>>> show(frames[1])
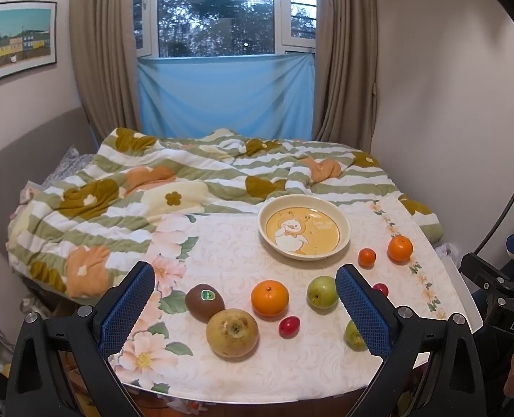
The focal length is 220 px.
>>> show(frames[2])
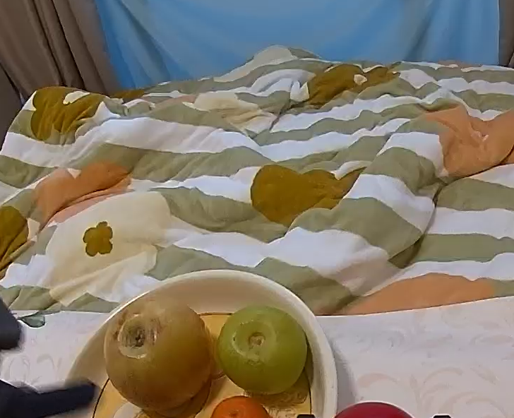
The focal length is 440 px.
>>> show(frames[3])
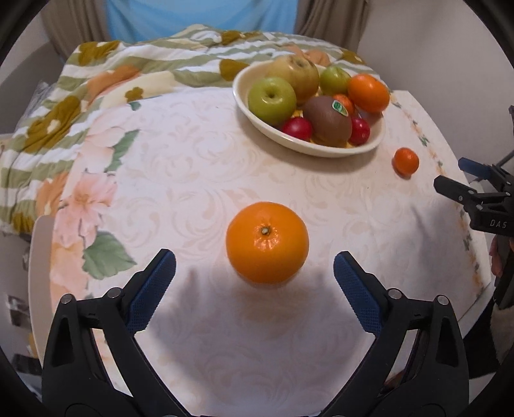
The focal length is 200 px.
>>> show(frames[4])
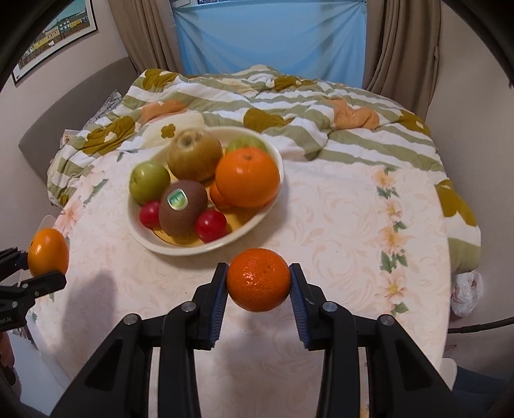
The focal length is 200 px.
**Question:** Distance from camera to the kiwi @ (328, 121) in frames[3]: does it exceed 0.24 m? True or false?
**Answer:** False.

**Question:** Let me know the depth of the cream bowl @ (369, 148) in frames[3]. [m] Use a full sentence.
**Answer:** Looking through the camera, the cream bowl @ (369, 148) in frames[3] is about 0.176 m away.

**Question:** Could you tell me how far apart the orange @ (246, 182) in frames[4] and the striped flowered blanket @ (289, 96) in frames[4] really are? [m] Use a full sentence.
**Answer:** Taking depth into account, the orange @ (246, 182) in frames[4] and the striped flowered blanket @ (289, 96) in frames[4] are 0.820 m apart.

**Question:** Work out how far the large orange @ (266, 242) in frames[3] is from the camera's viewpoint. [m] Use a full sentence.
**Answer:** The camera is separated from the large orange @ (266, 242) in frames[3] by 0.116 m.

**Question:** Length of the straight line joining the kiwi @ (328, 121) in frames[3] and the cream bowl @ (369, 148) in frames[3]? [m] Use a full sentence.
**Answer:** The real-world distance between the kiwi @ (328, 121) in frames[3] and the cream bowl @ (369, 148) in frames[3] is approximately 0.052 m.

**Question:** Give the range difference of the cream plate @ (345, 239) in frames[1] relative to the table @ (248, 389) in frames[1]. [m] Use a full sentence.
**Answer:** The distance from the camera to the cream plate @ (345, 239) in frames[1] minus the distance to the table @ (248, 389) in frames[1] comes out to 0.192 m.

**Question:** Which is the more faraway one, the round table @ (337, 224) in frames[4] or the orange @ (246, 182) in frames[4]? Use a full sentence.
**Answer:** Of the round table @ (337, 224) in frames[4] and the orange @ (246, 182) in frames[4], the more distant from the viewpoint is the round table.

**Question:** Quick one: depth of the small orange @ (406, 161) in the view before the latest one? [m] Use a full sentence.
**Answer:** The range from the camera to the small orange @ (406, 161) in the view before the latest one is 0.192 m.

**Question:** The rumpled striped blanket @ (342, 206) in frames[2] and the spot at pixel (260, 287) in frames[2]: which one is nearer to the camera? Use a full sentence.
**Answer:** Of the rumpled striped blanket @ (342, 206) in frames[2] and the spot at pixel (260, 287) in frames[2], the lower depth value goes to the spot at pixel (260, 287) in frames[2].

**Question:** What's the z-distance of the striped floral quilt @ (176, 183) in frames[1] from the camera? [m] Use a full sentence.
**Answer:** The camera is separated from the striped floral quilt @ (176, 183) in frames[1] by 0.893 m.

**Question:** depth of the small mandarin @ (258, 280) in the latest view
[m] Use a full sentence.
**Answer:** The estimated depth of the small mandarin @ (258, 280) in the latest view from the camera is 0.098 m.

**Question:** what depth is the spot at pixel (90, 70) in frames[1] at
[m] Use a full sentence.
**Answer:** The z-distance from the camera to the spot at pixel (90, 70) in frames[1] is 1.004 m.

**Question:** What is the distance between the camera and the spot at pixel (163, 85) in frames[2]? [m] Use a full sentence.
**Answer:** Measured from the camera, the spot at pixel (163, 85) in frames[2] is 1.351 m away.

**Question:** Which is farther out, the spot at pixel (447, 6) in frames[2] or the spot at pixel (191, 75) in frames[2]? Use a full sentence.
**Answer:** Between the spot at pixel (447, 6) in frames[2] and the spot at pixel (191, 75) in frames[2], the one lying at greater depth is the spot at pixel (191, 75) in frames[2].

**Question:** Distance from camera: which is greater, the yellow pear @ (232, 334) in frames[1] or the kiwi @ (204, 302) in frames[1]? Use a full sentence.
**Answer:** Depth comparison of the yellow pear @ (232, 334) in frames[1] and the kiwi @ (204, 302) in frames[1]: the farther is the kiwi.

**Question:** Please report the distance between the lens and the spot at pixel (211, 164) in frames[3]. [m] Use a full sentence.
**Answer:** Measured from the camera, the spot at pixel (211, 164) in frames[3] is 0.195 m away.

